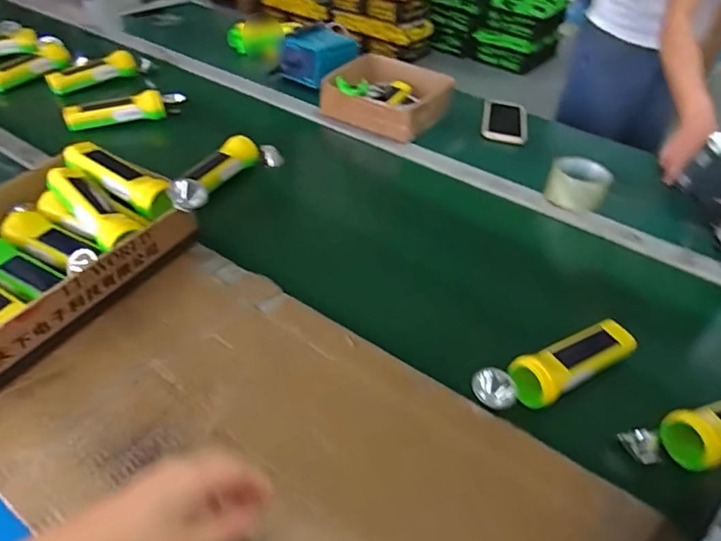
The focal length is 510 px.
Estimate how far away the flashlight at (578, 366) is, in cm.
56.8
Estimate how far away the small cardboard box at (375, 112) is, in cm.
100.6
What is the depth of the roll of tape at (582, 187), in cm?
85.3
